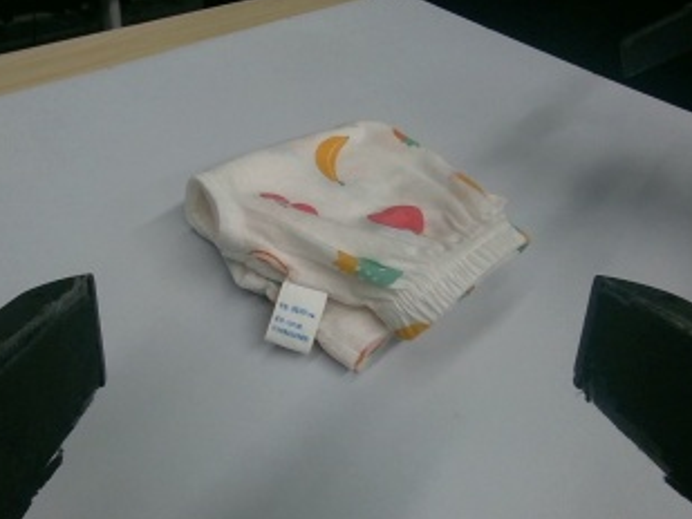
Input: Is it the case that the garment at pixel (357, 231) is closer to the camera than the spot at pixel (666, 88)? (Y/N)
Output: Y
